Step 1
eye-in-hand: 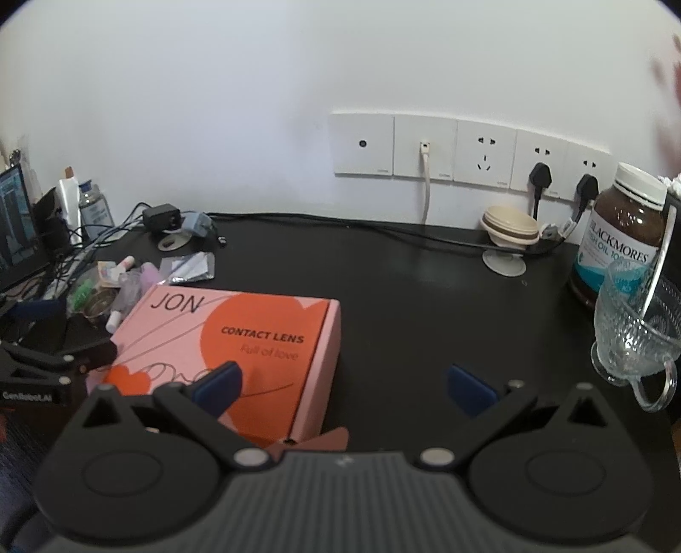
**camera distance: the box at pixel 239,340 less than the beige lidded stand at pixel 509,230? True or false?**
true

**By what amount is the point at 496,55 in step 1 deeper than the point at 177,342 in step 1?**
about 8.5 cm

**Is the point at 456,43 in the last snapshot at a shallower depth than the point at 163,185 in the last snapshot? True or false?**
true

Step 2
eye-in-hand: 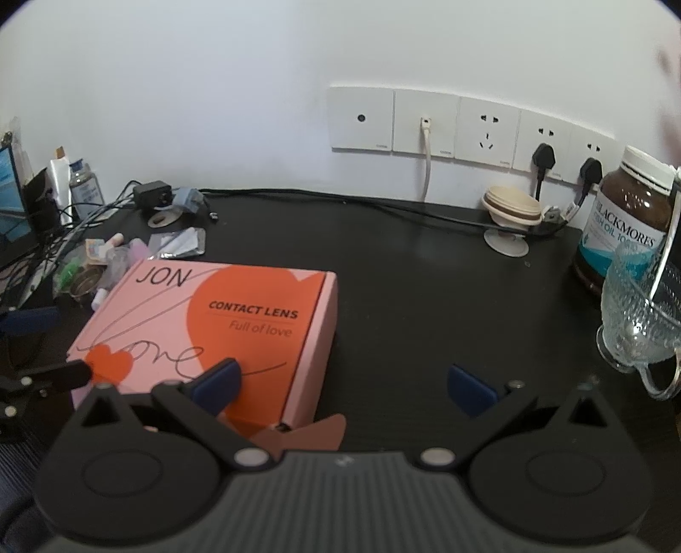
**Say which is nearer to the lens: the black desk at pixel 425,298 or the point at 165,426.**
the point at 165,426

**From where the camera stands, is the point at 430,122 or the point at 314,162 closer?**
the point at 430,122

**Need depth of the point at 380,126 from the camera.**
about 37.6 cm

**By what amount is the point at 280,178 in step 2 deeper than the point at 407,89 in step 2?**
about 12.0 cm

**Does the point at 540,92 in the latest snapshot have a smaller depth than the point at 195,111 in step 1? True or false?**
true

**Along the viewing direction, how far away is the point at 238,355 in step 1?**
about 19.0 cm

